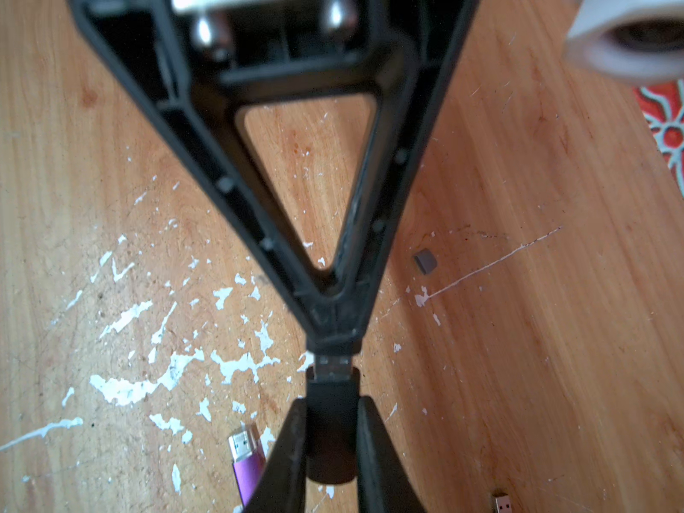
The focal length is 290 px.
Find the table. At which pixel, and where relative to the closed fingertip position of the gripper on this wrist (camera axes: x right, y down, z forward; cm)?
(554, 355), offset (19.8, 3.7, 17.7)

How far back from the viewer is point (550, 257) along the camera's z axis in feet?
0.97

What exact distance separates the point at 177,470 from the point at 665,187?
56.1 centimetres

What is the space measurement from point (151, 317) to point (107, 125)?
0.15 meters

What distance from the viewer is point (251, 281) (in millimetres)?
226

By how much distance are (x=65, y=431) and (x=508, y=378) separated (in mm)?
333

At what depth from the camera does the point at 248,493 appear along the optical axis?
0.632ft

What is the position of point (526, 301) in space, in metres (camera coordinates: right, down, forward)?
(0.174, 0.039, 0.278)

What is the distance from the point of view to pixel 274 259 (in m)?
0.07

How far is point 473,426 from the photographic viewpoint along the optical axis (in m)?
0.24

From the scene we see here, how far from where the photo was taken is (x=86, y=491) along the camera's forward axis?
7.07 inches

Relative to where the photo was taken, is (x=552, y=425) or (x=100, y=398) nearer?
(x=100, y=398)

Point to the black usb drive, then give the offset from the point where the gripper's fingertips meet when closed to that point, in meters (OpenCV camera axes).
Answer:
(330, 443), offset (-0.002, 0.006, -0.004)

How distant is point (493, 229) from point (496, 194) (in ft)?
0.12

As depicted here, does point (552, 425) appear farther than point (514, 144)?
No

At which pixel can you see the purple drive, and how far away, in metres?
(249, 467), 0.196 metres

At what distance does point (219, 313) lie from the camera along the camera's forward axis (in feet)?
0.71

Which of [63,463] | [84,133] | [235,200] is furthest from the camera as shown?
[84,133]

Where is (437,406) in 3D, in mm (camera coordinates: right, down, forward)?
(77, 114, 240)

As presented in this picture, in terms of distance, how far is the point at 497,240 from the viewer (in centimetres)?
28.5
